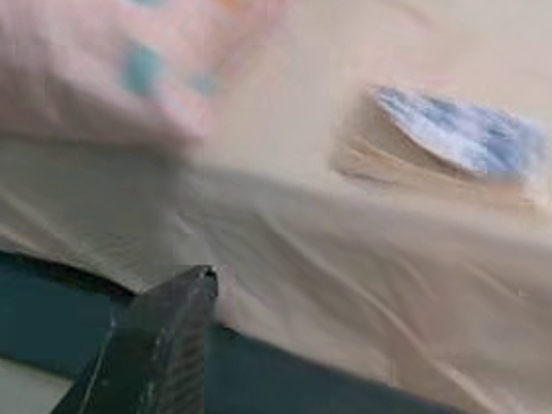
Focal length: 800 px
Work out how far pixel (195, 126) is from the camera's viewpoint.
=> 0.708 meters.
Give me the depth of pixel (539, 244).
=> 0.716 meters.
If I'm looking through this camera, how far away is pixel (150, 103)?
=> 0.710 meters.
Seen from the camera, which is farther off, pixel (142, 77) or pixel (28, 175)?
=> Pixel (28, 175).
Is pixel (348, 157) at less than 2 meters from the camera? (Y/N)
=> Y.
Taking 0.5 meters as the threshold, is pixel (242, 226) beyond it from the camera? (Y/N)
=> Y.
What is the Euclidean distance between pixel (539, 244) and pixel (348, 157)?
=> 0.197 meters.
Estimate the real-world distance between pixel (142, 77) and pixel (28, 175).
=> 0.234 meters.
